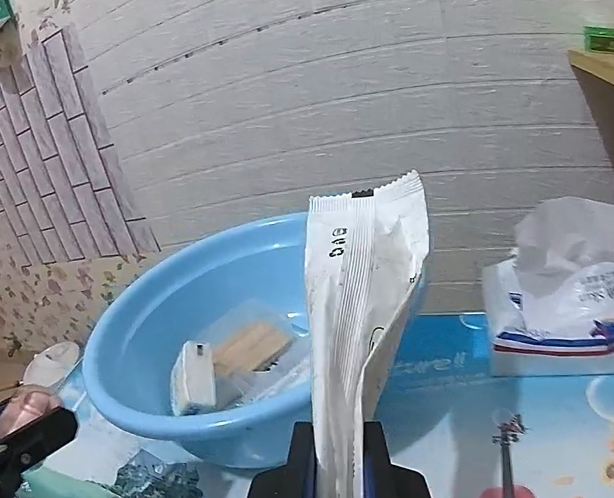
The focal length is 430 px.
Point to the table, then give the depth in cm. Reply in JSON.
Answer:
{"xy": [579, 437], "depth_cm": 21.8}

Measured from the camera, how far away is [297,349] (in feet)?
1.209

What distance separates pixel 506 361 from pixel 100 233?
1.019 m

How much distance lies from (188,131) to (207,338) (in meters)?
0.545

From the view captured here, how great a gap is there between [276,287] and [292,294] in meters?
0.017

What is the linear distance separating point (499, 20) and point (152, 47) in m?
0.607

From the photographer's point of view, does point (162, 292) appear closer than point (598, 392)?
No

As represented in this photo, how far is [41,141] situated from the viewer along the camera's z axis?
0.927 metres

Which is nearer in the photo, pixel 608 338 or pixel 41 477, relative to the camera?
pixel 608 338

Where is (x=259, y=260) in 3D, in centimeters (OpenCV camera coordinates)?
(-4.5, 1.1, 40.8)

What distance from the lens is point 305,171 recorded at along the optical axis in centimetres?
78.5

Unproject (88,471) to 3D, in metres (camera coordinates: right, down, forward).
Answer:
(-0.190, 0.180, 0.296)

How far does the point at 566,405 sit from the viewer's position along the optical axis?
0.245 meters

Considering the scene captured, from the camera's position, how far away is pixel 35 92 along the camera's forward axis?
85.4 cm

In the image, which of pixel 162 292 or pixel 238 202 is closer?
pixel 162 292

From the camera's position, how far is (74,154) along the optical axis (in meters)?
0.920

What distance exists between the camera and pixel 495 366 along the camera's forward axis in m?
0.284

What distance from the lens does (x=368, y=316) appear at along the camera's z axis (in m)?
0.130
